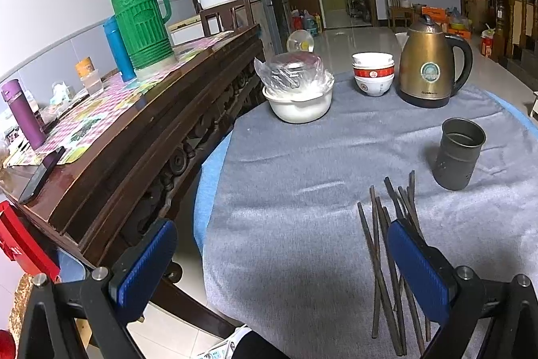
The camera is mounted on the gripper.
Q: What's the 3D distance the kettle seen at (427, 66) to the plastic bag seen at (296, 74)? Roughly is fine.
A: ~0.33 meters
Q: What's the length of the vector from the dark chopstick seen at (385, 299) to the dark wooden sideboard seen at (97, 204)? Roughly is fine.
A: ~0.42 meters
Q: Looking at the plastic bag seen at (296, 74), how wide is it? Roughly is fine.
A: ~0.16 meters
